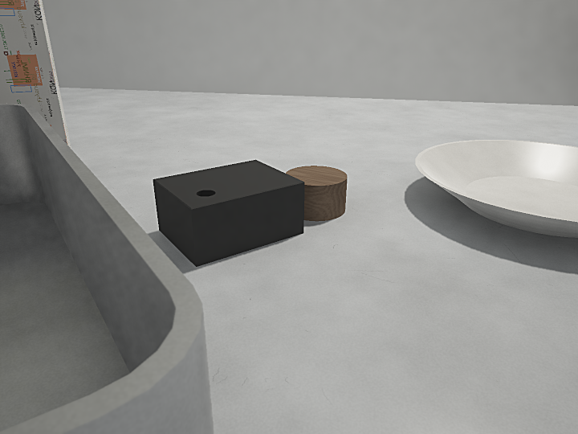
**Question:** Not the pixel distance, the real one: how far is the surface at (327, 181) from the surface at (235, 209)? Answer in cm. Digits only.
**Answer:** 7.5

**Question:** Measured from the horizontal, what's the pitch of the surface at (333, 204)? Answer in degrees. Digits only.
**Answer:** 90

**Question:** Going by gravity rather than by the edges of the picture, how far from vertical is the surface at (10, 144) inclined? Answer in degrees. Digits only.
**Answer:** 0

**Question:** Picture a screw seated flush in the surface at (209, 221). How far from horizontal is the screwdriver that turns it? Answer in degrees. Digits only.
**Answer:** 0

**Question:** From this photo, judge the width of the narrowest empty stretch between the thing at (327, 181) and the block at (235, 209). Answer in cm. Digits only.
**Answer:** 0.9

